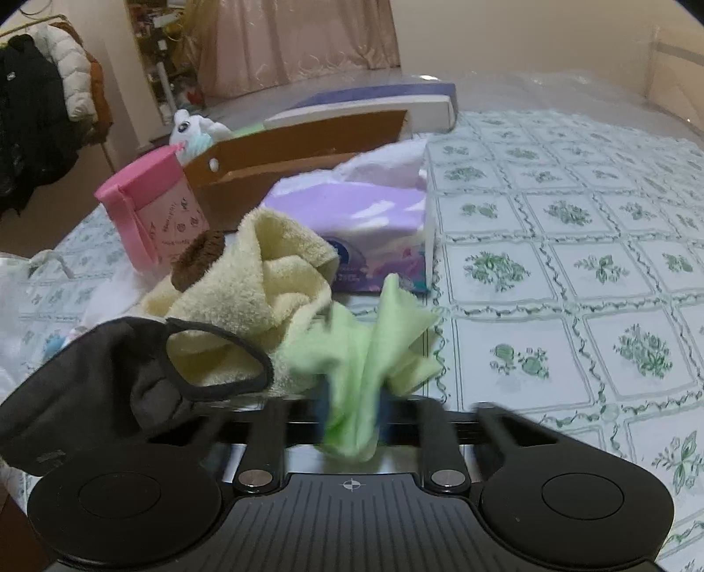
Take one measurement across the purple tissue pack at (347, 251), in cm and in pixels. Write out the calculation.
True size ≈ 8.0 cm
Edges: (347, 291), (348, 182)
Size in pixels = √((348 - 347)² + (291 - 182)²) = 109 px
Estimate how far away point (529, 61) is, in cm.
93.3
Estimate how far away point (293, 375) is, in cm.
17.1
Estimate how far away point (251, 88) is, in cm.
182.9
